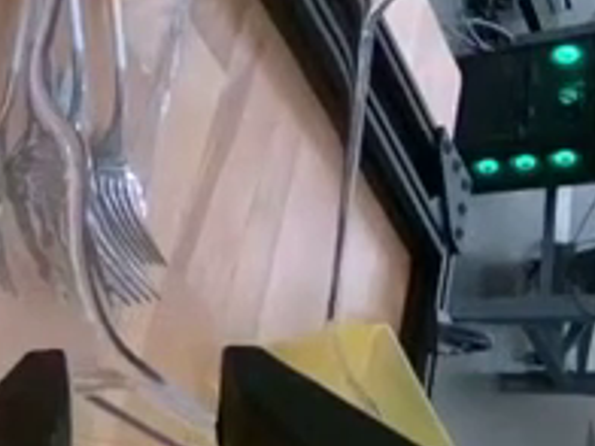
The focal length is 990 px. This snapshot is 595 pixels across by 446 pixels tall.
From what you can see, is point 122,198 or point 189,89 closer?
point 122,198

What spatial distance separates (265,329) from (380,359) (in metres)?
0.06

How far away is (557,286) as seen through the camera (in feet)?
11.80

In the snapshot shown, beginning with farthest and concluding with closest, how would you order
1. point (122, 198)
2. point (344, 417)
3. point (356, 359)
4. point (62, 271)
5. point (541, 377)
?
point (541, 377)
point (356, 359)
point (122, 198)
point (62, 271)
point (344, 417)

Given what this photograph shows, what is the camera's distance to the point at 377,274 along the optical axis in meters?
0.62

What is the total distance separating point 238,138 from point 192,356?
112 mm

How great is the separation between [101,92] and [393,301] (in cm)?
30.4

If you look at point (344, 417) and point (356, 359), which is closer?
point (344, 417)

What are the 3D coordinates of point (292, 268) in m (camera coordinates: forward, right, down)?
(0.518, -0.004, 0.023)

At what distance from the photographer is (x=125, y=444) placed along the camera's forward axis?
0.37 meters

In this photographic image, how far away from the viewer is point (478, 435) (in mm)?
3492

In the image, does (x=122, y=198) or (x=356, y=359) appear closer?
(x=122, y=198)

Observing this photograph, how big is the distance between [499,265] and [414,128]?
126.22 inches

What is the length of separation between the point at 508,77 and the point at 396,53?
3.09m

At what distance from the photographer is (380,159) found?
0.60 metres

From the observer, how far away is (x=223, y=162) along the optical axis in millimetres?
463

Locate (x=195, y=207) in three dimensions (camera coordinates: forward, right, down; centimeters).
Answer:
(43.7, -4.5, -0.7)

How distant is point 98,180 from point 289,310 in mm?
169

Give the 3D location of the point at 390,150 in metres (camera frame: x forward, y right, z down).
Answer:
(0.600, 0.049, -0.042)

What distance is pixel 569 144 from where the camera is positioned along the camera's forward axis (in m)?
3.41

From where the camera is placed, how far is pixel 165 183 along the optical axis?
415 millimetres

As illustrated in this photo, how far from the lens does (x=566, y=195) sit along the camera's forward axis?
375.5 cm

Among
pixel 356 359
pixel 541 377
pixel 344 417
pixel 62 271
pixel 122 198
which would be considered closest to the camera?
pixel 344 417
